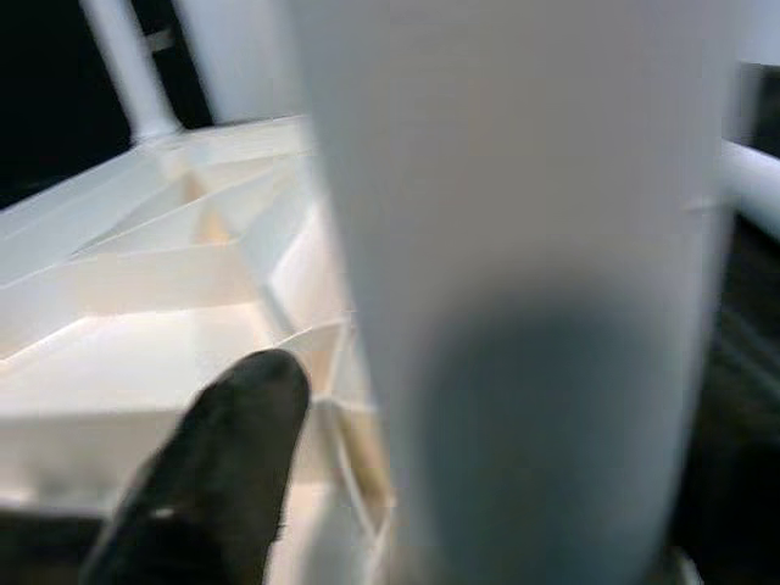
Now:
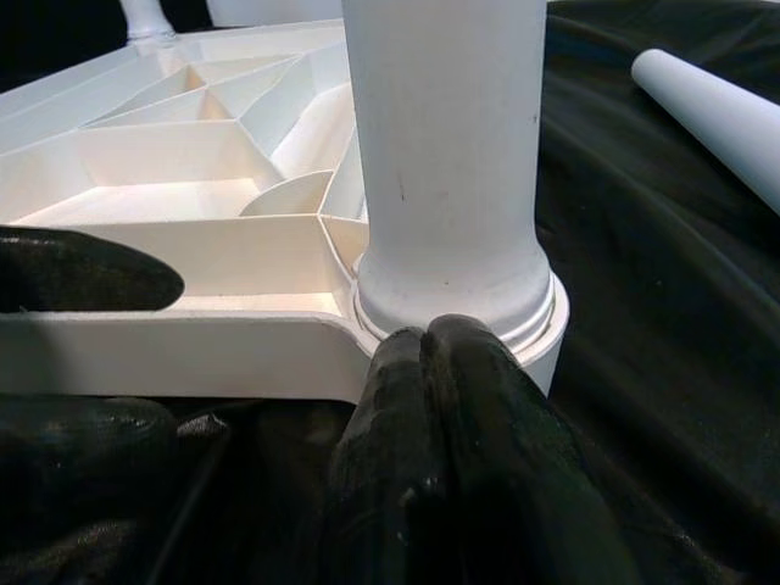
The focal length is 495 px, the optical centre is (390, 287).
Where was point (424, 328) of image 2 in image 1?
out of view
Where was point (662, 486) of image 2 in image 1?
out of view
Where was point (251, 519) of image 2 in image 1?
out of view
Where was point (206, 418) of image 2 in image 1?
out of view
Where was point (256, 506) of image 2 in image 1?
out of view
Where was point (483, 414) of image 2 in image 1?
on the gripper
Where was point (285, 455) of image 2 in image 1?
out of view
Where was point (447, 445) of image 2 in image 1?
on the gripper
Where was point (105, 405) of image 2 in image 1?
out of view
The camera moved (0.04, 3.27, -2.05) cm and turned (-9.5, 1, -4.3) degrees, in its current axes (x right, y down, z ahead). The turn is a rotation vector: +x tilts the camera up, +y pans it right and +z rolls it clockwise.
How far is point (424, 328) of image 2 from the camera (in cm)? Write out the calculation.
Match in image 1: out of view, so can't triangulate
Depth by eye ≈ 10.9 cm
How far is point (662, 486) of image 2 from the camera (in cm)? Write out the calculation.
Match in image 1: out of view, so can't triangulate
Depth by eye ≈ 13.0 cm
